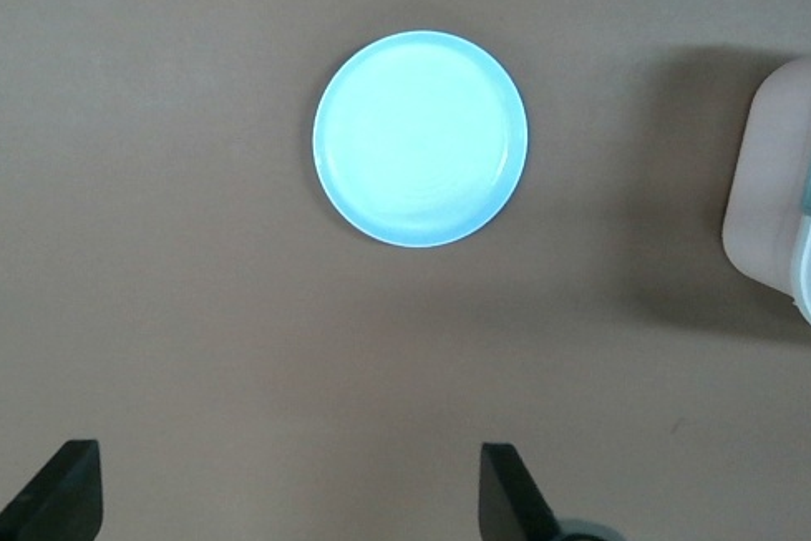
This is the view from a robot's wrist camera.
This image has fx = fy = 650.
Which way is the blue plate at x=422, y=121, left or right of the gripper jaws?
Right.
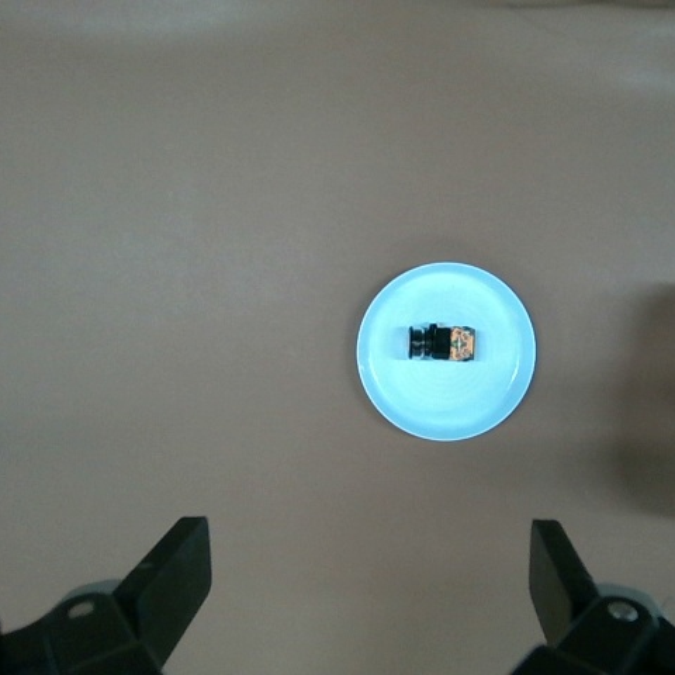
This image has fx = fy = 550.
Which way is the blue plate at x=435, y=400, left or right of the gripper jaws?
Right.
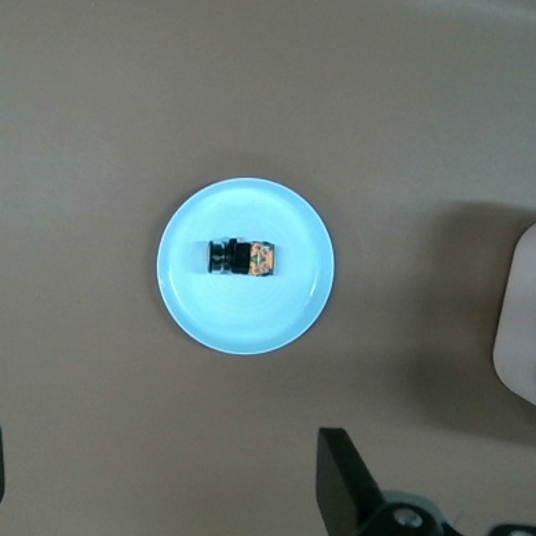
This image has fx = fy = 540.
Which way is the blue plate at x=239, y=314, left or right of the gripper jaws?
Right.
